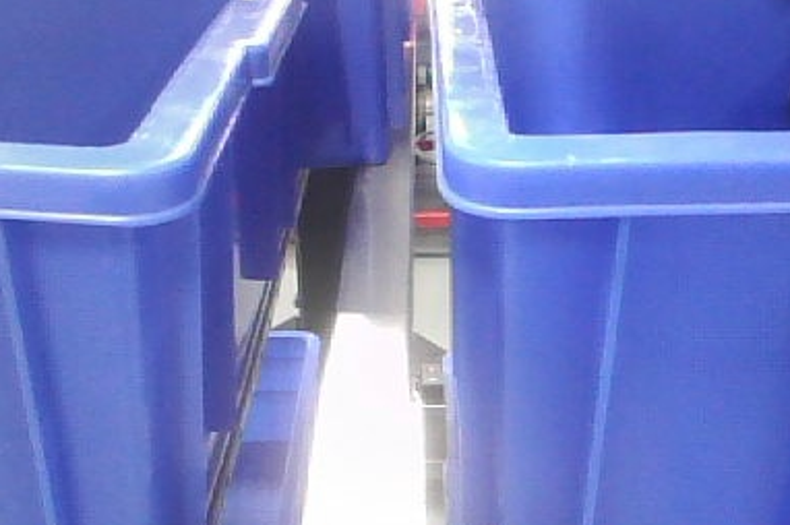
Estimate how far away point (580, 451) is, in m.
0.302
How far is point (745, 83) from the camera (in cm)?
69.1
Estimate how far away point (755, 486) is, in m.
0.311
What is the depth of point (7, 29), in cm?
56.2
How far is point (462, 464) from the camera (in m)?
0.343
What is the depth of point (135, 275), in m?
0.276
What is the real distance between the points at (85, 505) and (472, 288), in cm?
13.9
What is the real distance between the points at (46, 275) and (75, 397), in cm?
4.0
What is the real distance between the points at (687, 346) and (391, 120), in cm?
40.7
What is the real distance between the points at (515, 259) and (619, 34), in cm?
46.8
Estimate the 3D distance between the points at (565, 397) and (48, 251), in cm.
14.9
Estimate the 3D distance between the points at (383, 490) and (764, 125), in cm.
46.8
